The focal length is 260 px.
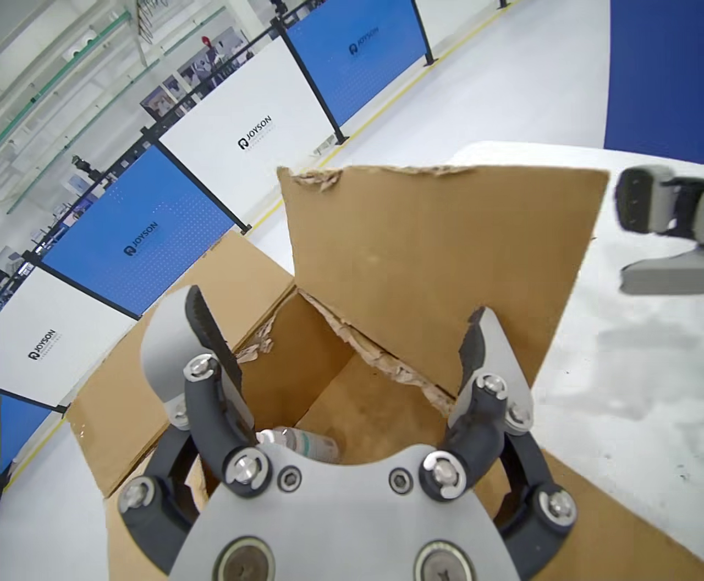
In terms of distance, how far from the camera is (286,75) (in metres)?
2.38

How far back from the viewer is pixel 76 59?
2.97 m

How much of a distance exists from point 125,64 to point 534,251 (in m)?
5.41

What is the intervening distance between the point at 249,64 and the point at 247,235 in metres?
1.50

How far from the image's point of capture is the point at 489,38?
8.213 ft

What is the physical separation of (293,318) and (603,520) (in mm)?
328

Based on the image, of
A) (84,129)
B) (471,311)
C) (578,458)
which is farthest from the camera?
(84,129)

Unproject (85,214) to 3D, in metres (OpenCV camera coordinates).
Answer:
(-2.189, -0.713, 2.106)

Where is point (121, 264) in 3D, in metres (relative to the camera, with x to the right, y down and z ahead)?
(-2.090, -0.318, 2.404)

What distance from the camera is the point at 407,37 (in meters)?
2.60

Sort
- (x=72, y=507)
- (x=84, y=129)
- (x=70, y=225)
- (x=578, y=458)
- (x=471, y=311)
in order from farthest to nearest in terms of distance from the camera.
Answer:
(x=84, y=129), (x=70, y=225), (x=72, y=507), (x=578, y=458), (x=471, y=311)

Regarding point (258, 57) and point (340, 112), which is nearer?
point (258, 57)

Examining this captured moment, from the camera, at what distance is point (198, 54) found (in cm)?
352.6

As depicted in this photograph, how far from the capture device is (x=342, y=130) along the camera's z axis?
2.85 metres

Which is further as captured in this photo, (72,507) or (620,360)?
(72,507)

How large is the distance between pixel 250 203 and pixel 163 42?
308.0cm

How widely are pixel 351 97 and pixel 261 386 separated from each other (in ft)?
10.68

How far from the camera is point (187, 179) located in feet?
7.78

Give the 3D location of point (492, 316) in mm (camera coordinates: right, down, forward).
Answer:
(64, 8, 111)

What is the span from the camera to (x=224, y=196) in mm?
2595

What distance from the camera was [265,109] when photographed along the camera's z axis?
7.978 feet

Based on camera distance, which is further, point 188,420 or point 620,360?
point 620,360

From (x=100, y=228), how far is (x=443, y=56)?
394.9cm
